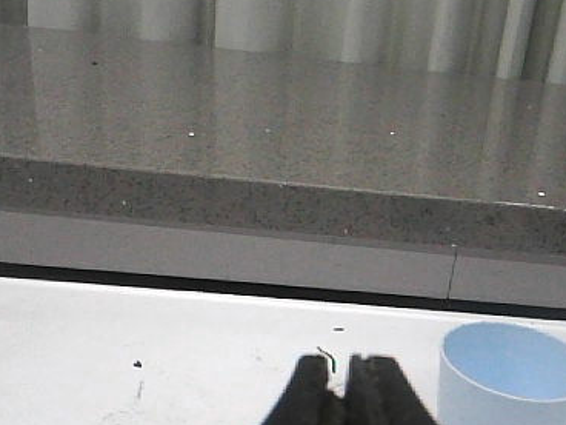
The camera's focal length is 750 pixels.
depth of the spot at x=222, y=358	50.9 cm
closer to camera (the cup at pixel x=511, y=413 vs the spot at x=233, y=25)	The cup at pixel x=511, y=413
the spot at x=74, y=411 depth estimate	44.5 cm
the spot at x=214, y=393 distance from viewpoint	46.9 cm
